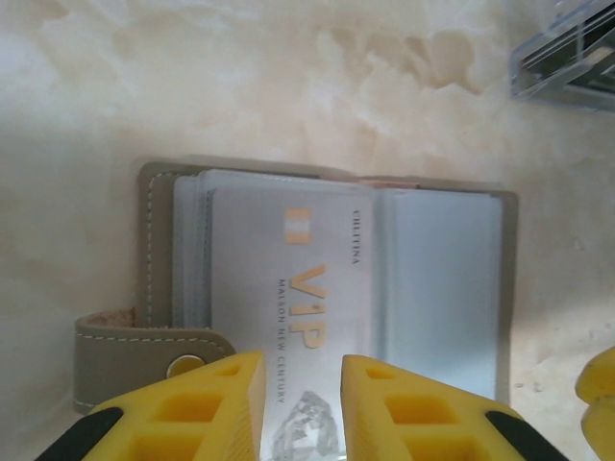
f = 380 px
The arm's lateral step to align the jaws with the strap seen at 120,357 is 0.045 metres to the left.
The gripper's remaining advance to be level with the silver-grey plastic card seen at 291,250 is 0.035 metres.
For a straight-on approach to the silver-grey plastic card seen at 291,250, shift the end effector 0.004 metres to the left and 0.015 metres up.
